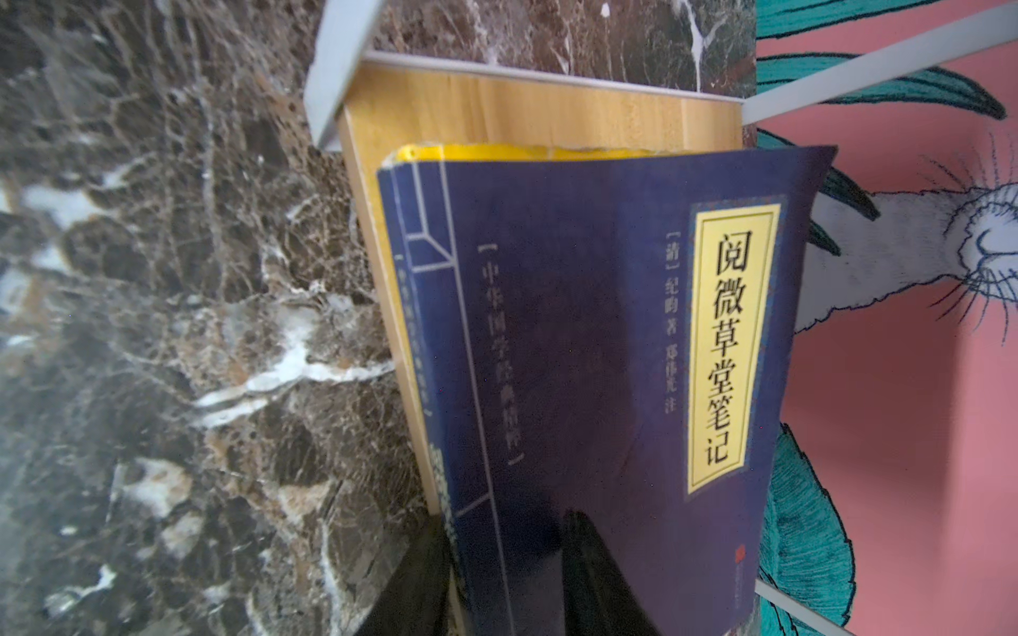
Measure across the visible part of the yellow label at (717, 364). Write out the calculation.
Real size ≈ 9.2 cm
Edges: (700, 487), (739, 208)
Size in the image = √((739 − 700)² + (487 − 208)²) = 282 px
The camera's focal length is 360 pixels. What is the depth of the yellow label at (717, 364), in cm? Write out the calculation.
Distance from the camera = focal length × real size ÷ size in the image = 360 × 9.2 ÷ 282 = 11.7 cm
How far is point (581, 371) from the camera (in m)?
0.095
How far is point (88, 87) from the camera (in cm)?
8.3
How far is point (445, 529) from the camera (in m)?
0.081
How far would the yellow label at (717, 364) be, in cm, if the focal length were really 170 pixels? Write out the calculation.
Distance from the camera = focal length × real size ÷ size in the image = 170 × 9.2 ÷ 282 = 5.5 cm
